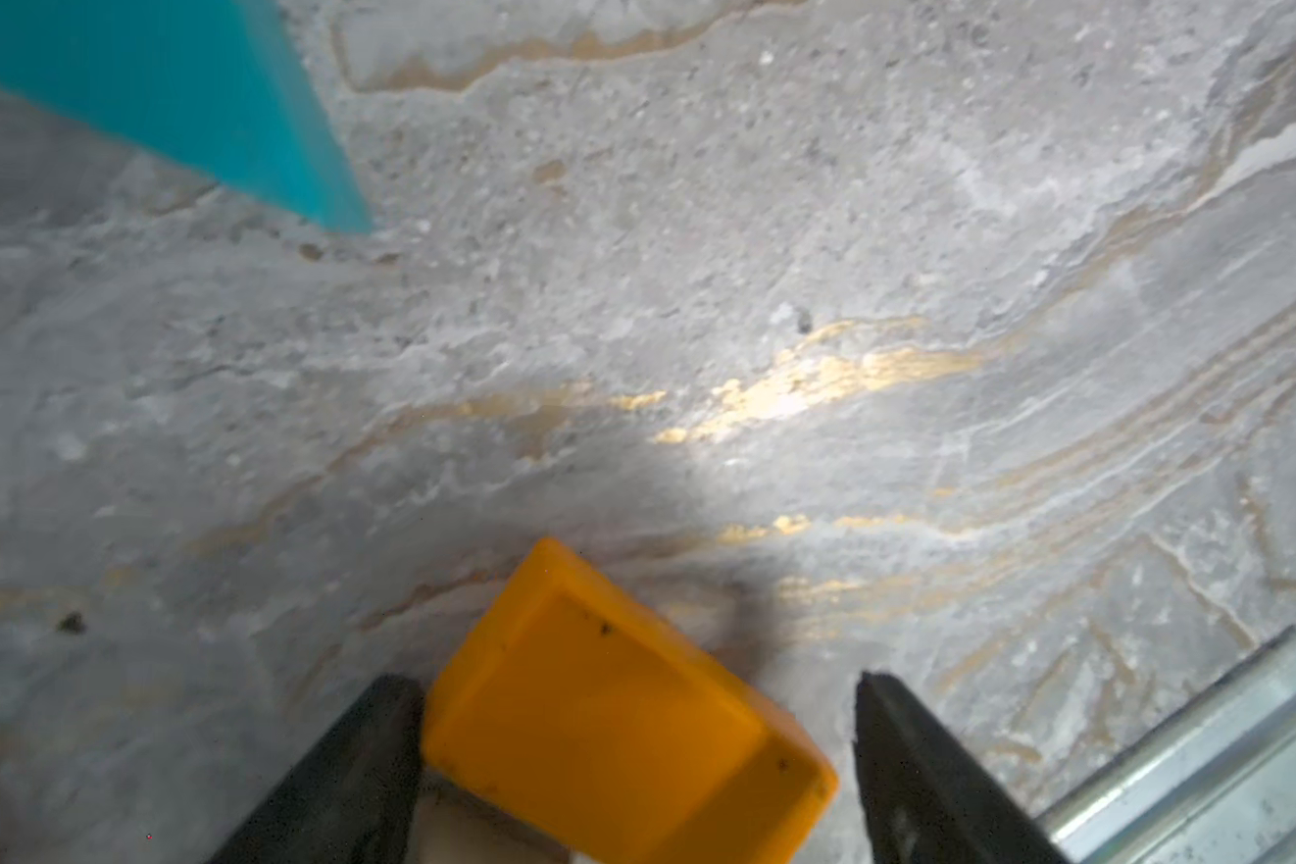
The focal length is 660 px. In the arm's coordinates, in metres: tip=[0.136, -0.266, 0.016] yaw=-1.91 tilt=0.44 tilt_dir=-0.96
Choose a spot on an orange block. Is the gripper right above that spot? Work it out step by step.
Orange block: at (609, 742)
Spot straight below the gripper: (640, 714)
Error right in the picture ≈ -0.006 m
Error up in the picture ≈ 0.002 m
Picture right, in the arm's axes = (cos(yaw), sin(yaw)) = (cos(-1.91), sin(-1.91)) = (-0.333, -0.943)
Picture up, in the arm's axes = (-sin(yaw), cos(yaw)) = (0.943, -0.333)
Move = error right × picture right + error up × picture up = -0.006 × (-0.333, -0.943) + 0.002 × (0.943, -0.333) = (0.004, 0.005) m
Target = tip + move = (0.136, -0.266) + (0.004, 0.005) = (0.140, -0.261) m
Length of the move = √(0.004² + 0.005²) = 0.006 m
Lined up (within 0.02 m)? 0.006 < 0.02, so yes
